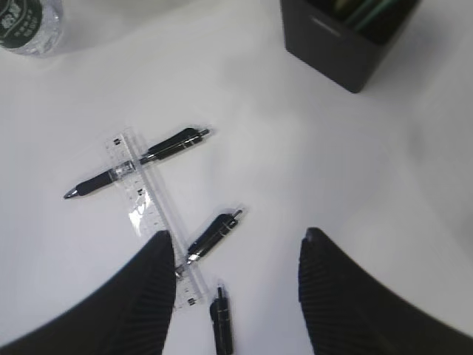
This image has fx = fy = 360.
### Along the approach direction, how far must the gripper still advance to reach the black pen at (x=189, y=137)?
0.196 m

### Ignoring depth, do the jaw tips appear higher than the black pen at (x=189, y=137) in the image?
no

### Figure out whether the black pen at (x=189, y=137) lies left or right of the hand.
left

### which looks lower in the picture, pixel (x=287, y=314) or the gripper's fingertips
pixel (x=287, y=314)

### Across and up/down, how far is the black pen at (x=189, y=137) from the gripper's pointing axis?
0.035 m left, 0.036 m down

